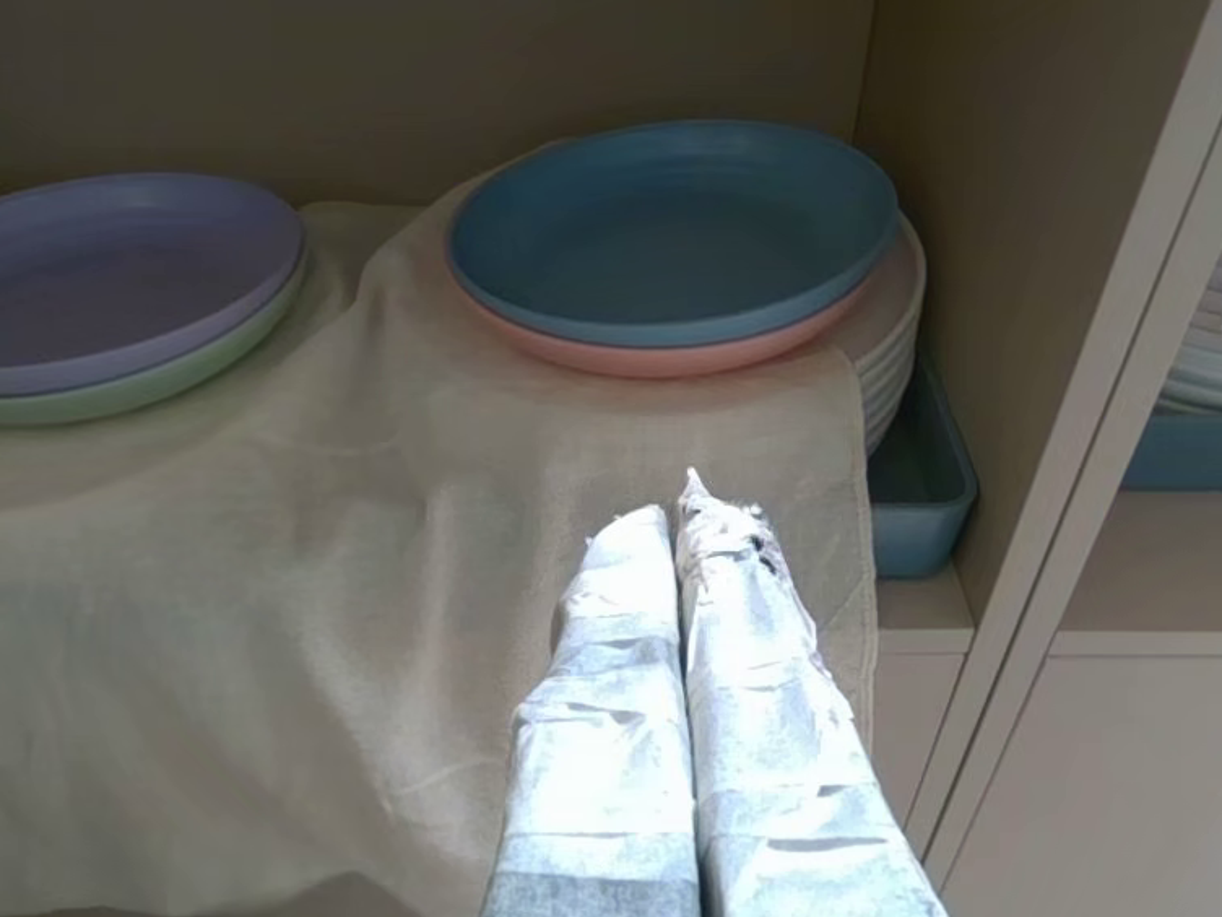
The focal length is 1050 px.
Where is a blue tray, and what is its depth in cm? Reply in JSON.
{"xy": [918, 469], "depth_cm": 45.6}
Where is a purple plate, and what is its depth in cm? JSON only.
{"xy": [82, 278], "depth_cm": 49.5}
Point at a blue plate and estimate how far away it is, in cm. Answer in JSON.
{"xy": [673, 233], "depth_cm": 50.1}
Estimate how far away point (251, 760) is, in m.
0.441
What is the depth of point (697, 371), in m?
0.407
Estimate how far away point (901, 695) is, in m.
0.463
